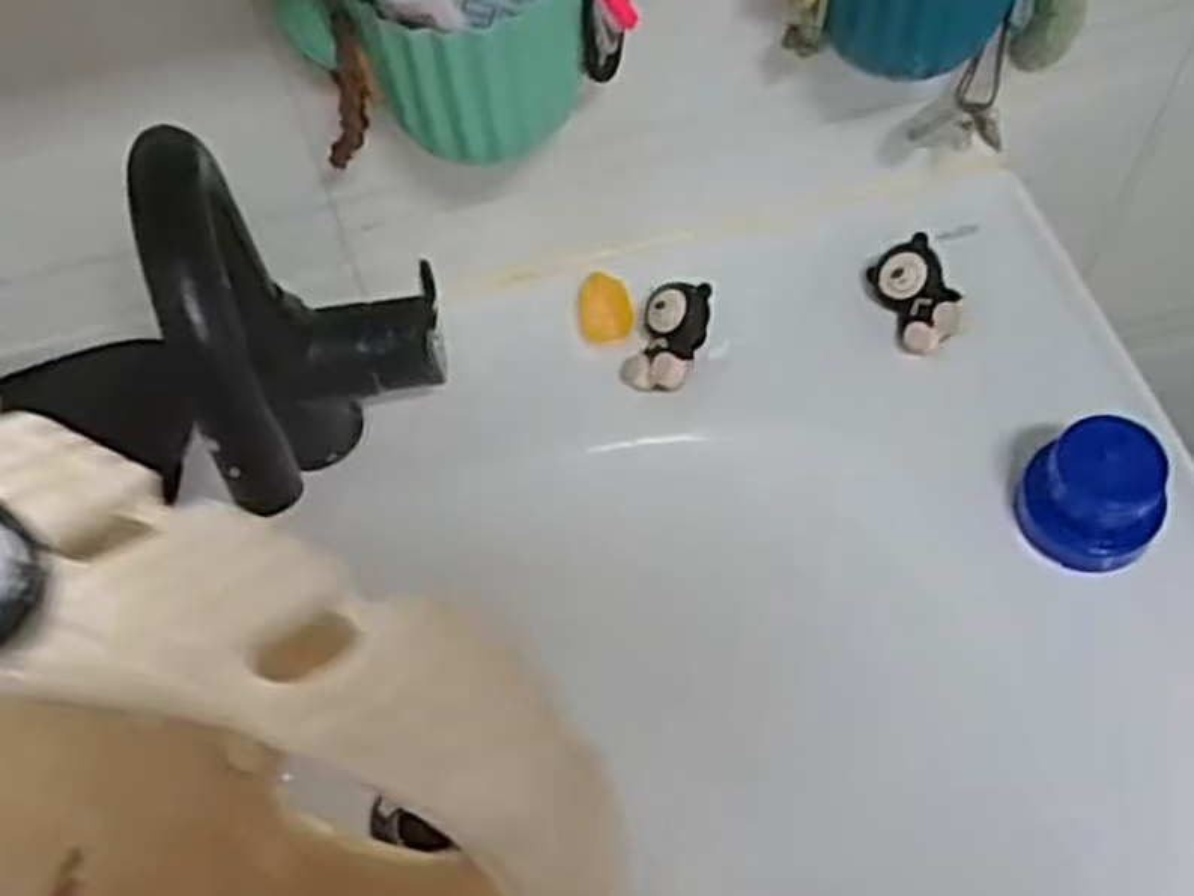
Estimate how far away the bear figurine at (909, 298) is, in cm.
60.9
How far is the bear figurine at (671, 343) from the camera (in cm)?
60.2
